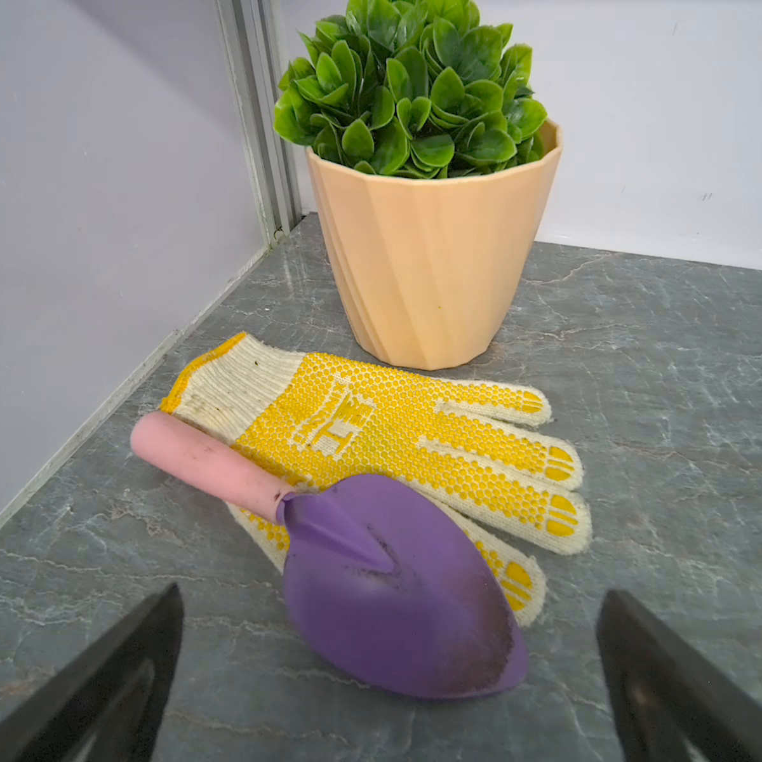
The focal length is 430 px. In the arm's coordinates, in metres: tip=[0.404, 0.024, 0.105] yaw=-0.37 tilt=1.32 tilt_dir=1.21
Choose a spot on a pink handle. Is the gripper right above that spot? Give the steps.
Pink handle: pixel (213, 465)
Going straight down, the gripper lands at: (381, 733)
Error right in the image ~ -0.080 m
Error up in the image ~ 0.093 m
Image right, in the arm's axes = (cos(yaw), sin(yaw)) = (cos(-0.37), sin(-0.37)) = (0.932, -0.362)
Image up, in the arm's axes = (-sin(yaw), cos(yaw)) = (0.362, 0.932)
Move = error right * image right + error up * image up = -0.080 * (0.932, -0.362) + 0.093 * (0.362, 0.932) = (-0.041, 0.116) m
New position = tip + move = (0.404, 0.024) + (-0.041, 0.116) = (0.363, 0.140) m
Distance to move = sqrt((-0.041)**2 + 0.116**2) = 0.123 m
Lined up (within 0.02 m)? 0.123 >= 0.02, so no
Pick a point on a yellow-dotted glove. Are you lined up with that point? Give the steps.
Yellow-dotted glove: pixel (389, 435)
Going straight down, the gripper lands at: (381, 733)
Error right in the image ~ 0.006 m
Error up in the image ~ 0.122 m
Image right, in the arm's axes = (cos(yaw), sin(yaw)) = (cos(-0.37), sin(-0.37)) = (0.932, -0.362)
Image up, in the arm's axes = (-sin(yaw), cos(yaw)) = (0.362, 0.932)
Move = error right * image right + error up * image up = 0.006 * (0.932, -0.362) + 0.122 * (0.362, 0.932) = (0.050, 0.112) m
New position = tip + move = (0.404, 0.024) + (0.050, 0.112) = (0.454, 0.136) m
Distance to move = sqrt(0.050**2 + 0.112**2) = 0.123 m
Lined up (within 0.02 m)? 0.123 >= 0.02, so no
